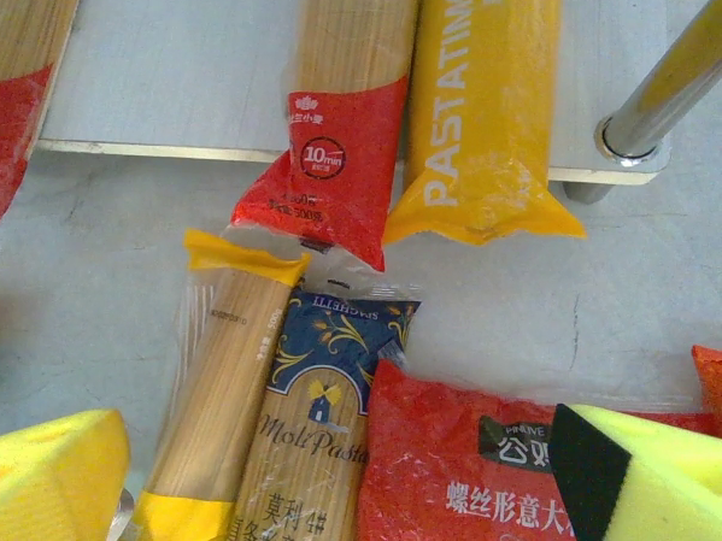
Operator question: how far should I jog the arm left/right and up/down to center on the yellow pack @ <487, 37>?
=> Right 0.074 meters, up 0.066 meters
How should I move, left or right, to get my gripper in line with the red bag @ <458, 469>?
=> Right
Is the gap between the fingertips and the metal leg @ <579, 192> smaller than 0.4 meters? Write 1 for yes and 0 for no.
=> 1
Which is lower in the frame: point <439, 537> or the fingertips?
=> Point <439, 537>
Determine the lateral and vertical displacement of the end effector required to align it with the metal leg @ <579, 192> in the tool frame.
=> Right 0.154 meters, down 0.024 meters
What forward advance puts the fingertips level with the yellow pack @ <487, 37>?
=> 0.183 meters
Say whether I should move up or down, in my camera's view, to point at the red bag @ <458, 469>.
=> Down
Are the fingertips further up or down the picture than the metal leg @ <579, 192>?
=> Down
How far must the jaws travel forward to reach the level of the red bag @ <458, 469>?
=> 0.093 meters
